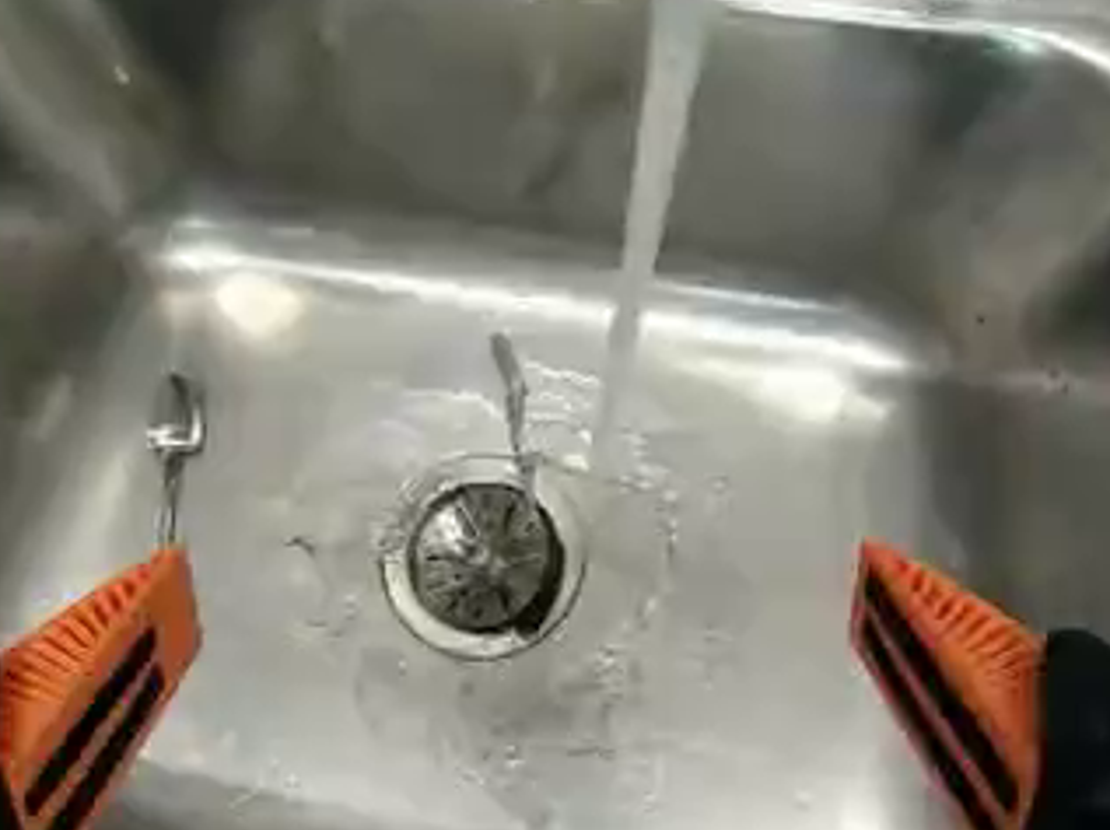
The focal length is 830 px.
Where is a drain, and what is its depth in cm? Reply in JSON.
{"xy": [481, 558], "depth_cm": 46.3}
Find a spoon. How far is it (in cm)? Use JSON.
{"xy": [180, 411], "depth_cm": 47.7}
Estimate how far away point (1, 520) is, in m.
0.432
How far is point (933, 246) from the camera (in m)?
0.412
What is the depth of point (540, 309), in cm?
49.7
